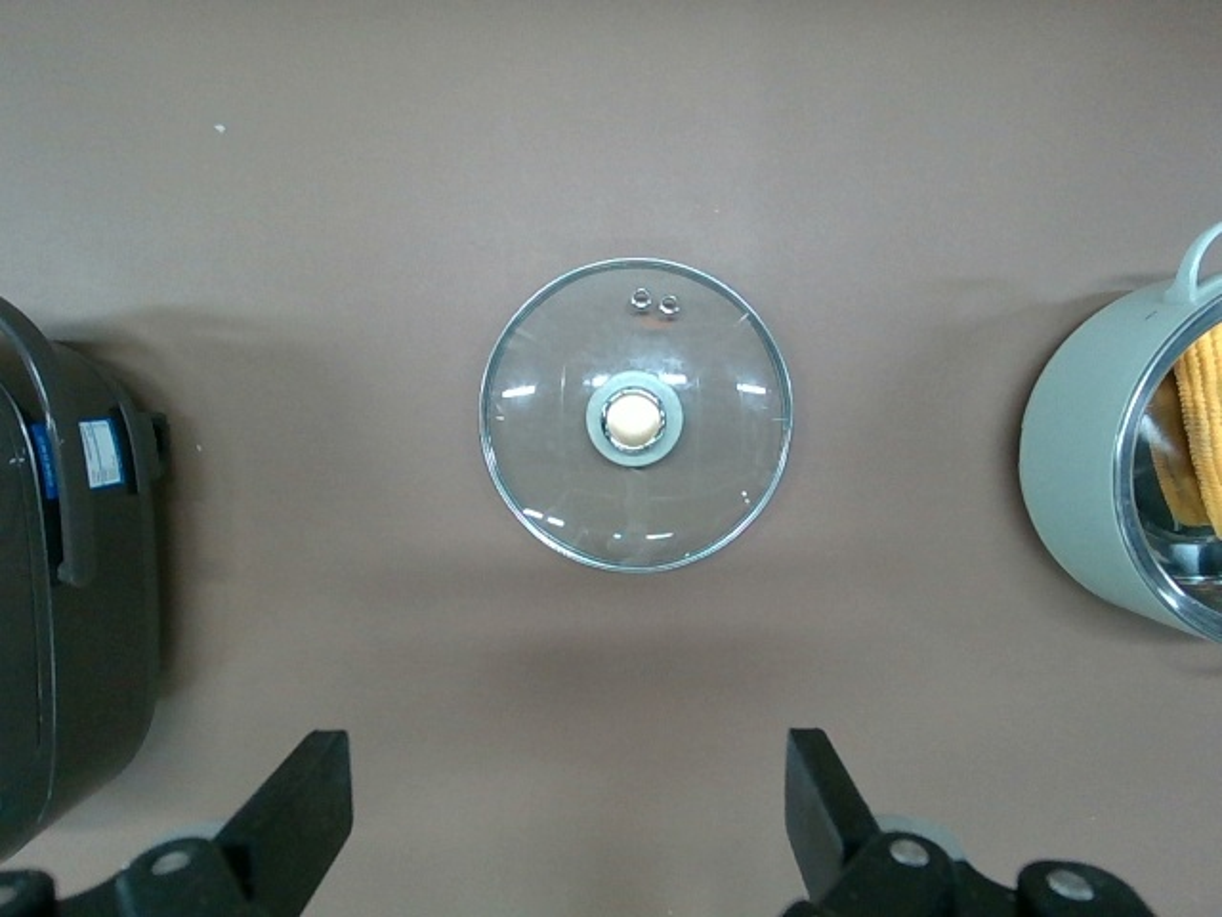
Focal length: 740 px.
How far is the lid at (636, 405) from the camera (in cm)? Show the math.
Real size: about 23.9 cm
Edge pixels: (636, 258), (636, 570)
Size in the image = 570 - 258 = 312 px
Distance = focal length * real size / size in the image = 740 * 23.9 / 312 = 56.7 cm
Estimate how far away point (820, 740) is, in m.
0.144
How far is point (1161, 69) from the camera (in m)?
0.533
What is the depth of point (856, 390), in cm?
56.4
